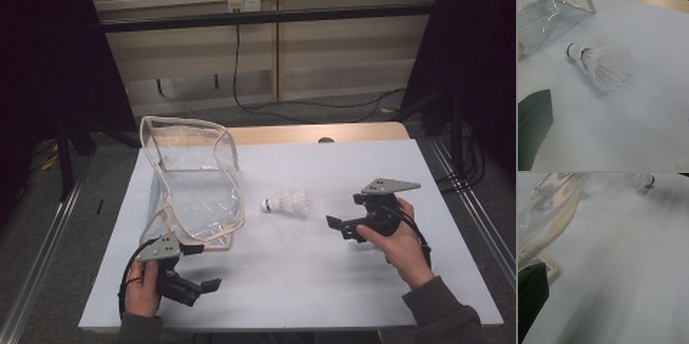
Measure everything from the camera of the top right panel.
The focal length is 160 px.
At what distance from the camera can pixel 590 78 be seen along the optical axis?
231 mm

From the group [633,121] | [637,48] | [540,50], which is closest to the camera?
[633,121]

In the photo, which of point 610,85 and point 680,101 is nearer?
point 680,101

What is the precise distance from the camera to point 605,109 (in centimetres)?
19.5

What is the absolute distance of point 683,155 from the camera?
5.89 inches

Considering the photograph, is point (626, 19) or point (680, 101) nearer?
point (680, 101)

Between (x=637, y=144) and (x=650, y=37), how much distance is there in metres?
0.19

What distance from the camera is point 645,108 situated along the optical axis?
0.619 ft

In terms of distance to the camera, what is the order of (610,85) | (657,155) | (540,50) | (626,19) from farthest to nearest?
(626,19) > (540,50) > (610,85) > (657,155)

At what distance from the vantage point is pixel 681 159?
0.15 meters

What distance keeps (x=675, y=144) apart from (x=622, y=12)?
292mm

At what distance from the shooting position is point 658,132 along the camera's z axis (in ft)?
0.55

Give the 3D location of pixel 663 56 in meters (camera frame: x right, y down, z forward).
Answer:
(0.095, -0.045, 0.241)

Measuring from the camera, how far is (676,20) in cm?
29.7

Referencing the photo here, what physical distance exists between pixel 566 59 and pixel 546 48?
58mm

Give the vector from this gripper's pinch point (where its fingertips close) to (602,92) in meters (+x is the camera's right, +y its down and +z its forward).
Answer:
(-0.013, 0.004, 0.100)

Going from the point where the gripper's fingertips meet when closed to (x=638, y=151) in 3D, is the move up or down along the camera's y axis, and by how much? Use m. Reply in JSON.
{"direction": "down", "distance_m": 0.062}

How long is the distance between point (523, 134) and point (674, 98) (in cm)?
17.6

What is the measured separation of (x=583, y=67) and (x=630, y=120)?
0.313ft

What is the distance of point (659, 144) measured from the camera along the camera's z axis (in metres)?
0.16

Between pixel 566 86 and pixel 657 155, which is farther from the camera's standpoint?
pixel 566 86

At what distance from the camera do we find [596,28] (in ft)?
1.04

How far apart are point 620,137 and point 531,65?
19.7cm

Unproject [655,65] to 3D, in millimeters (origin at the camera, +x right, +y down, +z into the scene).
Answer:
(78, -30, 231)

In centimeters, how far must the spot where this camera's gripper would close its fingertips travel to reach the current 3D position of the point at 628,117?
8.1

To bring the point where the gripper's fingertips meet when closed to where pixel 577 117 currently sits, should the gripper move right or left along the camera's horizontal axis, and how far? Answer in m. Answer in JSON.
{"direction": "left", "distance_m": 0.044}

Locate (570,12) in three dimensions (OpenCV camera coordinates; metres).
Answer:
(-0.079, -0.175, 0.371)
